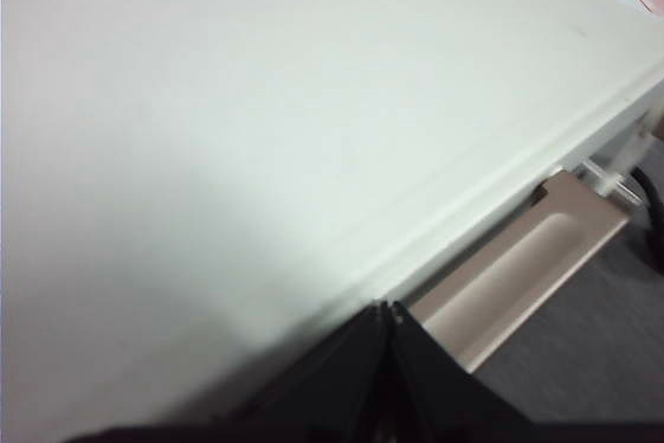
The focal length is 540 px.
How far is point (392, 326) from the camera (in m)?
0.115
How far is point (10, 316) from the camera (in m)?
0.123
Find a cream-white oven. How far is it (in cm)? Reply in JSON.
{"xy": [296, 107], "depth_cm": 16.8}
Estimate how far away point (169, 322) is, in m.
0.124
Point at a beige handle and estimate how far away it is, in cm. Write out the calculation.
Position in the image: (521, 278)
Opposite edges: (494, 238), (549, 295)
Size in the image = √((549 − 494)² + (295 − 238)²) = 79 px
Real size ≈ 2.3 cm
Distance = focal length × real size ÷ size in the image = 540 × 2.3 ÷ 79 = 15.7 cm
